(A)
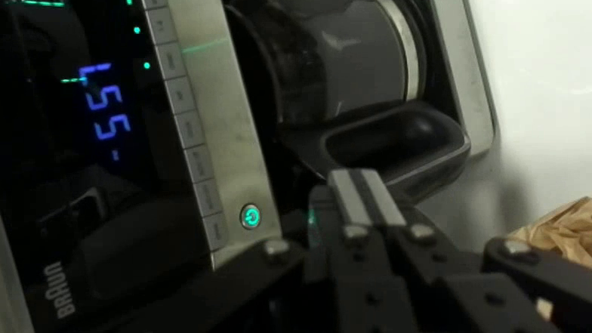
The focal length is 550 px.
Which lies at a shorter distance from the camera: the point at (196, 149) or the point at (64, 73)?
Between the point at (196, 149) and the point at (64, 73), the lens is nearest to the point at (64, 73).

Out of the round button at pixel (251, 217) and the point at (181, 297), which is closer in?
Of the two, the round button at pixel (251, 217) and the point at (181, 297), the one nearest the camera is the point at (181, 297).

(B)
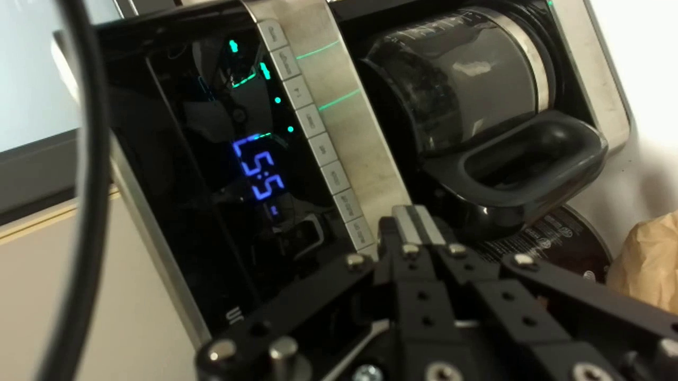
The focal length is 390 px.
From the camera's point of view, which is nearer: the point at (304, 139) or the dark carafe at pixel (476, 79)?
In the depth comparison of the point at (304, 139) and the dark carafe at pixel (476, 79), the closer one is the point at (304, 139).

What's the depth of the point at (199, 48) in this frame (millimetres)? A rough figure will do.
The distance between the lens and the point at (199, 48) is 187 mm.

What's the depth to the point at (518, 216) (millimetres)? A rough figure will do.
Judging by eye, the point at (518, 216) is 229 mm from the camera.

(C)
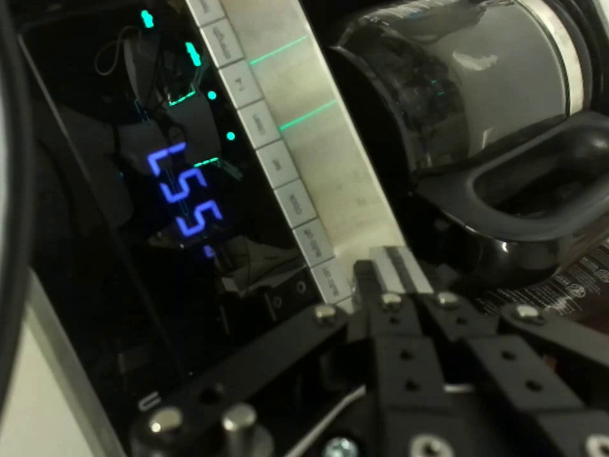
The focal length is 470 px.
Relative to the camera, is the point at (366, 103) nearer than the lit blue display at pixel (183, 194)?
No

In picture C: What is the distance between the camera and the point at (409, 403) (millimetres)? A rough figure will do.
The point at (409, 403) has a depth from the camera of 83 mm.

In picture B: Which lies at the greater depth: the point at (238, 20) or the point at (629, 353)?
As for the point at (238, 20) and the point at (629, 353), the farther away is the point at (238, 20).

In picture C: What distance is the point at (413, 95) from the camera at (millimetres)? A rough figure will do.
From where the picture was taken, the point at (413, 95) is about 234 mm away.

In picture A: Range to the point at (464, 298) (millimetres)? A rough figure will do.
Measured from the camera, the point at (464, 298) is 103 mm away.

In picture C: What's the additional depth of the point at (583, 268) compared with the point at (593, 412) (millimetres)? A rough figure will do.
Behind the point at (593, 412), at a greater camera distance, sits the point at (583, 268), by 246 mm.

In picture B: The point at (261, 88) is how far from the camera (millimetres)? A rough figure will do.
From the lens, the point at (261, 88) is about 197 mm away.

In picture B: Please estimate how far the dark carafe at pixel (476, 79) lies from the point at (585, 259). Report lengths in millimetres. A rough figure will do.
Taking depth into account, the dark carafe at pixel (476, 79) and the point at (585, 259) are 197 mm apart.

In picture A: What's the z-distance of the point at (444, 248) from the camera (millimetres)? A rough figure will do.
From where the picture was taken, the point at (444, 248) is about 128 mm away.

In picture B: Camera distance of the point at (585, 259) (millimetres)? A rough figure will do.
The photo places the point at (585, 259) at a depth of 346 mm.

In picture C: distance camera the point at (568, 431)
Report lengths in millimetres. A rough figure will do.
The point at (568, 431) is at a depth of 75 mm.

